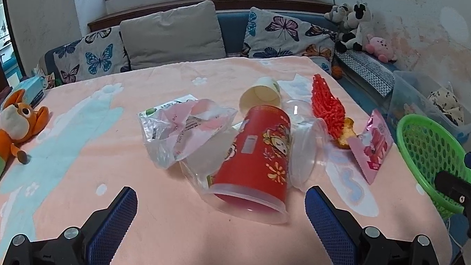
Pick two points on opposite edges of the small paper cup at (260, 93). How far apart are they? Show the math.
True size ≈ 7.0 cm
Edges: (239, 98), (280, 90)
Size in pixels = √((280 − 239)² + (98 − 90)²) = 42 px
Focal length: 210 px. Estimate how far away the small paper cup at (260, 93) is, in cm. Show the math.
Distance from the camera = focal length × true size / size in pixels = 210 × 7.0 / 42 = 35.0 cm
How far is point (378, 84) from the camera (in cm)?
88.1
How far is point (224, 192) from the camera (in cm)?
17.7
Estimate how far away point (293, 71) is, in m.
0.55
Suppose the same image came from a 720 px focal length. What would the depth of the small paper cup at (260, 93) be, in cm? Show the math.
Distance from the camera = focal length × true size / size in pixels = 720 × 7.0 / 42 = 120.0 cm
